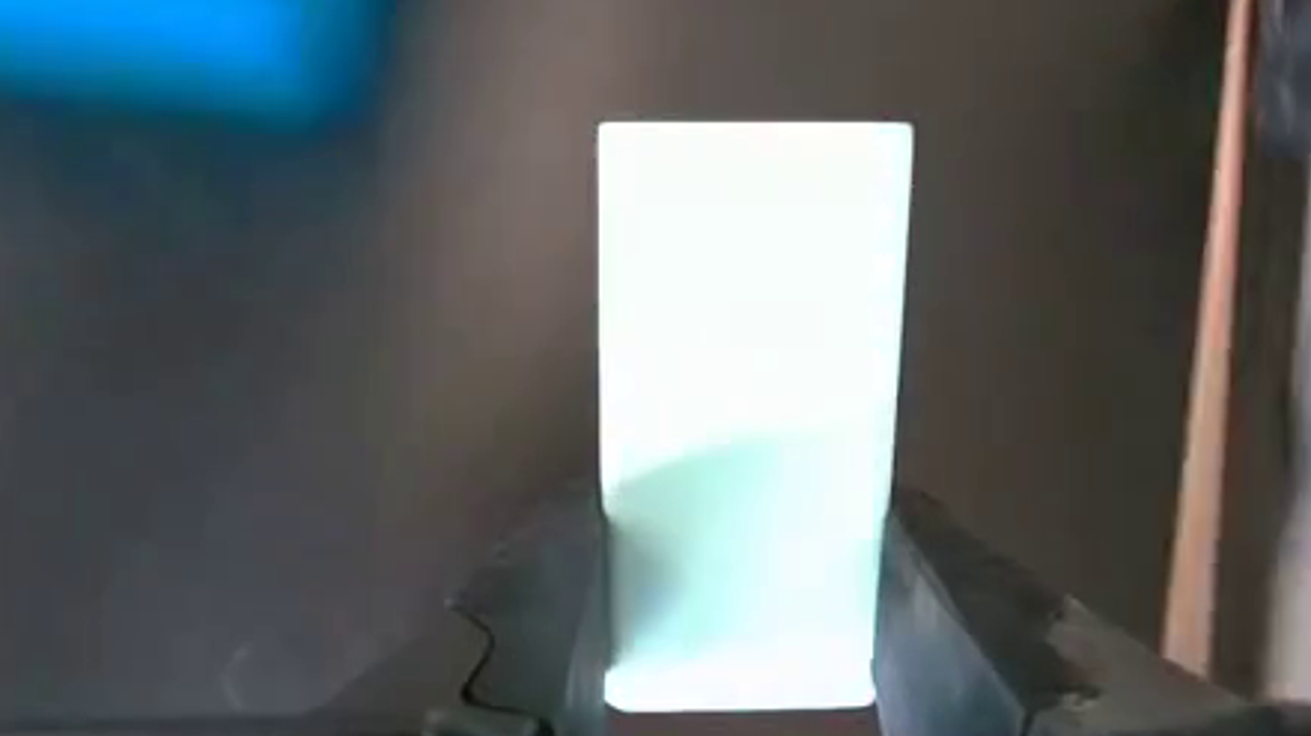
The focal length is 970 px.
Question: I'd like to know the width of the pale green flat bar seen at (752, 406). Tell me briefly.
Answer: Probably around 2.8 cm.

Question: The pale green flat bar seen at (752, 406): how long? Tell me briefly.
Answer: Around 5.7 cm long.

